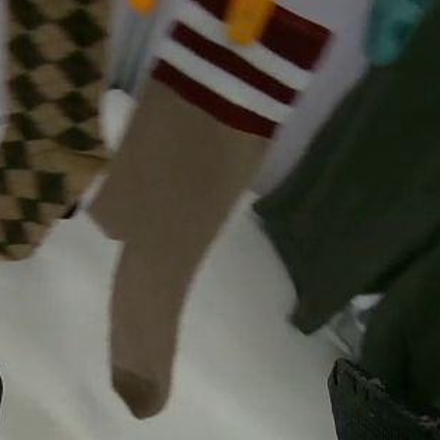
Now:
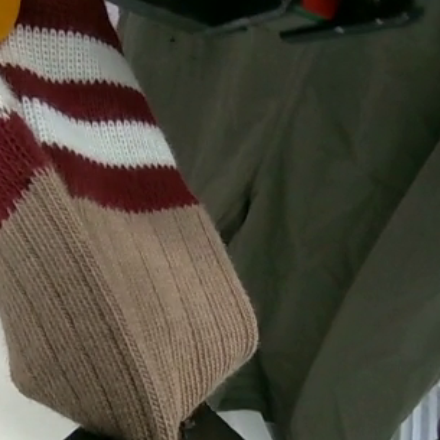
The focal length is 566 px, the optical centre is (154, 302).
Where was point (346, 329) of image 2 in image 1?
out of view
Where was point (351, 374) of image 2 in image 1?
out of view
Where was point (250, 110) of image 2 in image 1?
out of view
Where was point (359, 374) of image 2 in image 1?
out of view
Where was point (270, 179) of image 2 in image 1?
out of view
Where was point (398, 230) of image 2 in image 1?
out of view
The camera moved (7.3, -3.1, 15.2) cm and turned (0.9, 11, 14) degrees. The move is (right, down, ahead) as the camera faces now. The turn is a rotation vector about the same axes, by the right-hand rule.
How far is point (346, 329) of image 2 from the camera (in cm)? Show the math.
In image 1: out of view, so can't triangulate
Depth by eye ≈ 41.0 cm
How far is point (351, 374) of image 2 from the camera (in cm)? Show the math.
In image 1: out of view, so can't triangulate
Depth by eye ≈ 41.1 cm
